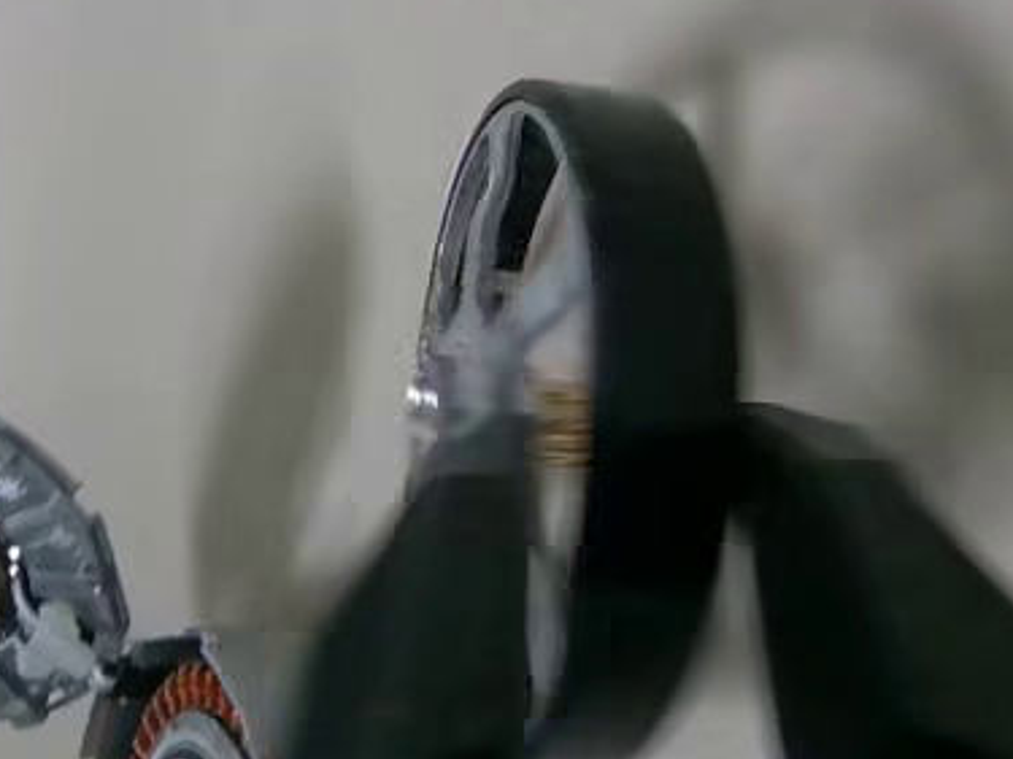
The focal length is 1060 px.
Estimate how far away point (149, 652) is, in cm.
21.1
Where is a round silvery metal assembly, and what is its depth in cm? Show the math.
Location: (582, 276)
Edges: (541, 757), (598, 89)
Span in pixels = √((598 - 541)² + (757 - 89)²) = 670 px
Actual span ≈ 6.9 cm
Depth = focal length · actual span / span in pixels = 1060 · 6.9 / 670 = 10.9 cm
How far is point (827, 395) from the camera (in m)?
0.140
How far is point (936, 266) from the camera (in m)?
0.131
